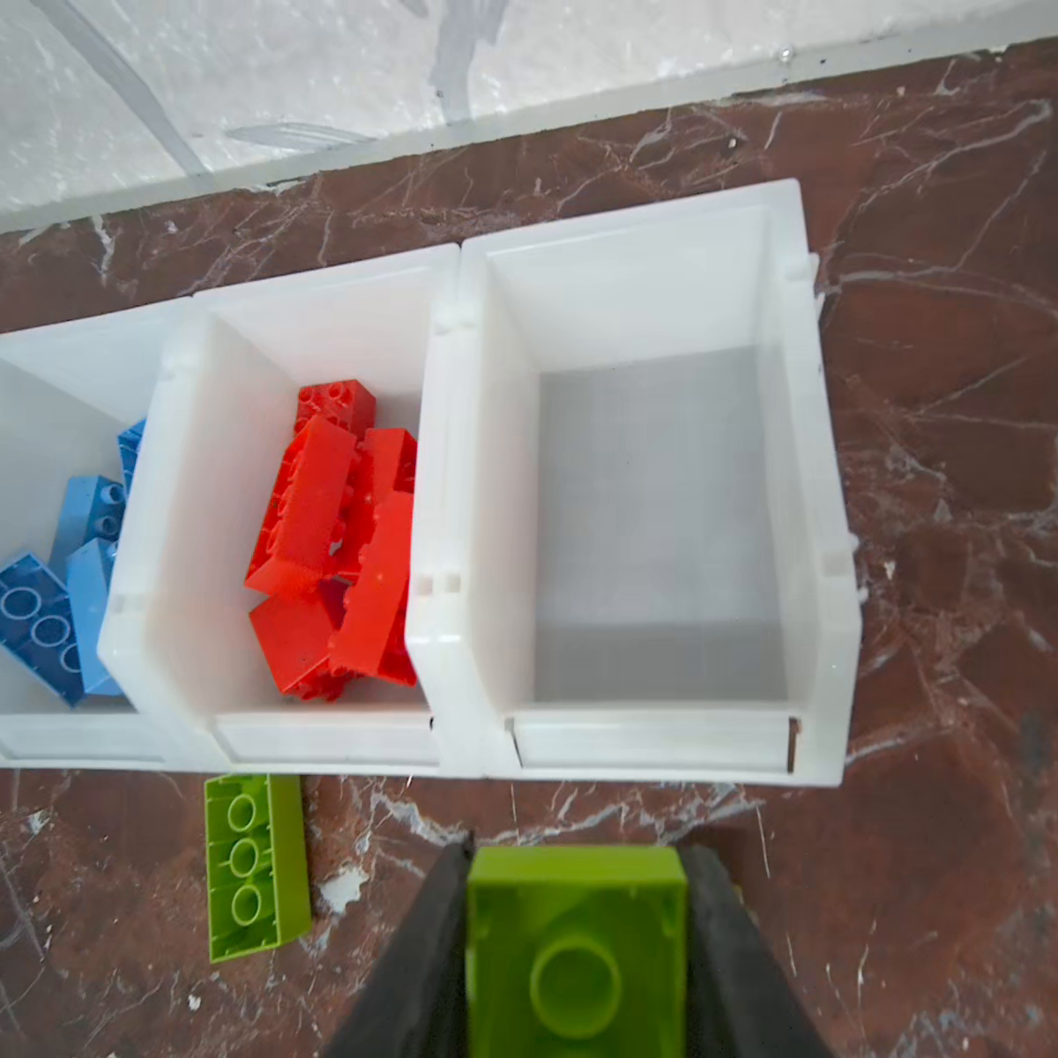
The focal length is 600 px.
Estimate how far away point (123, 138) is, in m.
0.41
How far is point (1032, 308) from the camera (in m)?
0.25
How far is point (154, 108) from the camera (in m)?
0.39
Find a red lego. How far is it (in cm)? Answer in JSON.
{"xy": [353, 394], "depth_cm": 28.9}
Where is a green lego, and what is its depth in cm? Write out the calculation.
Location: (576, 916)
Edge pixels: (465, 952), (685, 952)
Apparent size = 685 - 465 = 220 px
Real size: about 2.7 cm
Depth = focal length * real size / apparent size = 600 * 2.7 / 220 = 7.4 cm
